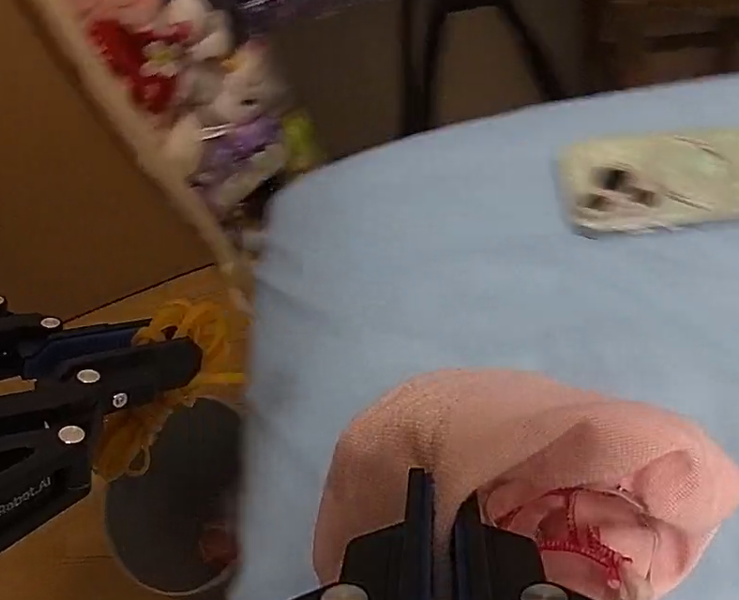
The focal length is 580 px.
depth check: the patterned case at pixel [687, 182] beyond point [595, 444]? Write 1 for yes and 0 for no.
1
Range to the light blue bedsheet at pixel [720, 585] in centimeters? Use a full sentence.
The camera is separated from the light blue bedsheet at pixel [720, 585] by 20.2 cm.
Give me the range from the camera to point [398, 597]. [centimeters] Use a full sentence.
The estimated depth of point [398, 597] from the camera is 8.0 cm.
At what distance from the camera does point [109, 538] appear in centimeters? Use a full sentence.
In this image, the depth of point [109, 538] is roughly 56.8 cm.
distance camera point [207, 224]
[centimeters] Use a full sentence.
By my estimate, point [207, 224] is 82.4 cm from the camera.
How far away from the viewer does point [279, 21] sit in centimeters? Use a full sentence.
From the viewpoint of this photo, point [279, 21] is 55.2 cm away.
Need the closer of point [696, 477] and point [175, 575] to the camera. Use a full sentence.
For point [696, 477] versus point [175, 575], closer to the camera is point [696, 477].
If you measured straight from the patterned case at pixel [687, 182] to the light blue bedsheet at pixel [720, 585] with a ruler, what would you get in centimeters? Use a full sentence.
Going straight from the patterned case at pixel [687, 182] to the light blue bedsheet at pixel [720, 585] covers 23.5 cm.
